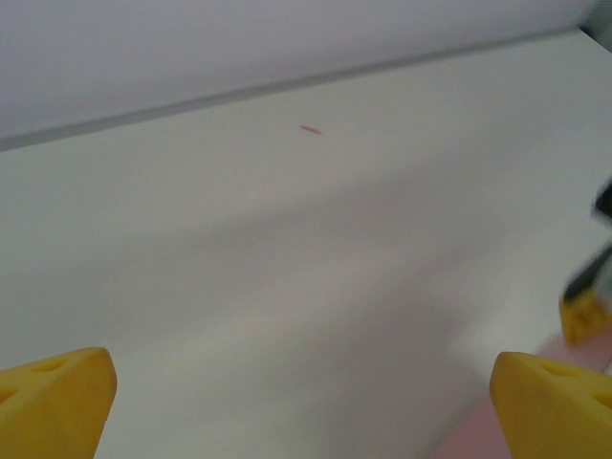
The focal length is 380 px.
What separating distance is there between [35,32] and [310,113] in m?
0.34

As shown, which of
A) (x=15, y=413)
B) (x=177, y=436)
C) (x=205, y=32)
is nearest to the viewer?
(x=15, y=413)

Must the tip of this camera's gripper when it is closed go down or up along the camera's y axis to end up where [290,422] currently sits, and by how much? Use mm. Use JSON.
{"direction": "down", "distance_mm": 132}

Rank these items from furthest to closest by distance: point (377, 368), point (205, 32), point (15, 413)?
point (205, 32), point (377, 368), point (15, 413)

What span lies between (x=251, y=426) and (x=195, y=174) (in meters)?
0.29

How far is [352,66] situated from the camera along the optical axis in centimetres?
59.9

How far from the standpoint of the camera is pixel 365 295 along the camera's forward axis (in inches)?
15.33

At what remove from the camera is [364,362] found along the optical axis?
13.89 inches

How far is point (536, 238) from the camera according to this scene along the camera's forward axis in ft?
1.44

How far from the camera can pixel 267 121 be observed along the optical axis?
518 mm

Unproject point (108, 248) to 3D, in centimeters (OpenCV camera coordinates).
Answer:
(-20.9, 2.0, 40.1)

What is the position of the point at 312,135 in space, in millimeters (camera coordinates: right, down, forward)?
(13, -128, 510)

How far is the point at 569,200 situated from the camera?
0.47 m

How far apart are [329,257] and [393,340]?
10.8cm

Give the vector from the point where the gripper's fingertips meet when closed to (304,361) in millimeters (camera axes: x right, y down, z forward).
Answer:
(0, 89, 257)

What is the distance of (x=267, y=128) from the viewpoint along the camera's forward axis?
0.51 m

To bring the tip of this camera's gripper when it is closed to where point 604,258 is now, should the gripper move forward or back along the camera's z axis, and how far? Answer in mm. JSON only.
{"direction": "forward", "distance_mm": 121}

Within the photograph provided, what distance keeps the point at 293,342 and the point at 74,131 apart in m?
0.40

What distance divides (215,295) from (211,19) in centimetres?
34.9

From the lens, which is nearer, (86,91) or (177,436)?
(177,436)

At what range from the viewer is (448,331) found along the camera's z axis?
374mm

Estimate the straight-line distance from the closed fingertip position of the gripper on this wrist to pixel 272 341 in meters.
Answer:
0.28

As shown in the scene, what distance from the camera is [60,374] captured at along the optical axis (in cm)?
7.5

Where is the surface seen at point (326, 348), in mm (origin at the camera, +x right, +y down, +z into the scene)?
(23, 114, 358)

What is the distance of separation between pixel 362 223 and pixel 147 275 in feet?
0.80

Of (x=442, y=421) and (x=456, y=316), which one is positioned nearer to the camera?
(x=442, y=421)

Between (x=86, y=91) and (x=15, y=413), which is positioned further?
(x=86, y=91)
